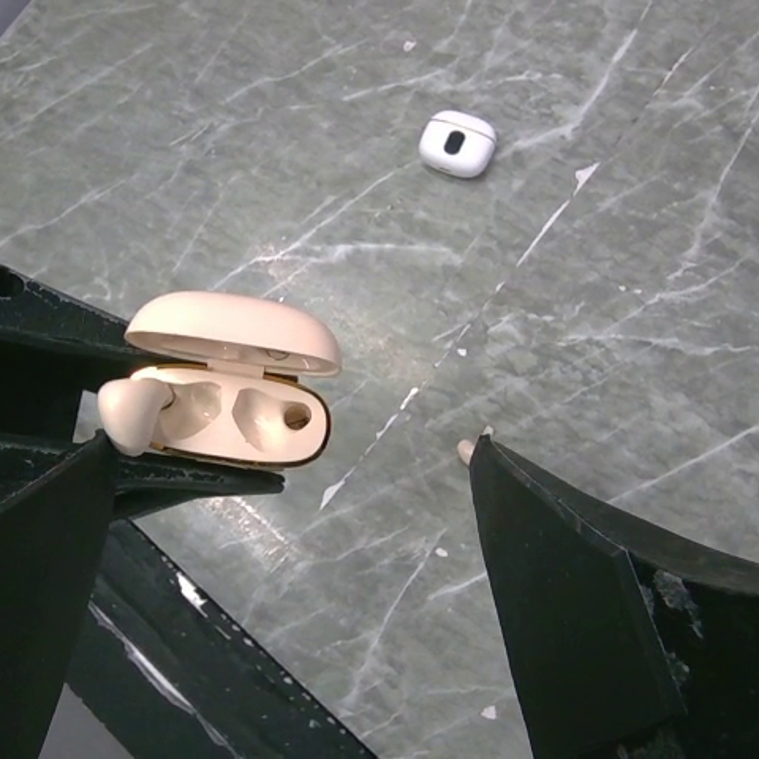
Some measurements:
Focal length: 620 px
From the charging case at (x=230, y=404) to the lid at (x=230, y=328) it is 2.3cm.
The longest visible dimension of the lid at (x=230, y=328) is 5.0cm.
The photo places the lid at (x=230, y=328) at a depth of 14.4cm.
